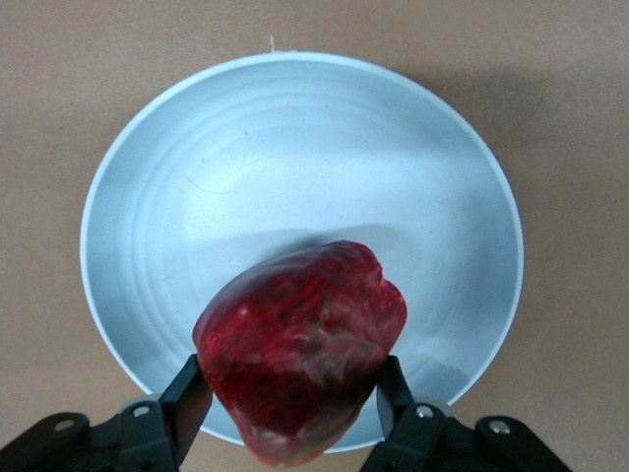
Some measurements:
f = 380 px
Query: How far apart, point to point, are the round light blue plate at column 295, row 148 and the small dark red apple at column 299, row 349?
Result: 91 millimetres
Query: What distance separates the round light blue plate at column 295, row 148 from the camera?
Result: 174 millimetres
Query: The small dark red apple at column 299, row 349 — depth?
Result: 128 millimetres
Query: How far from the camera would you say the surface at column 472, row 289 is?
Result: 186 millimetres
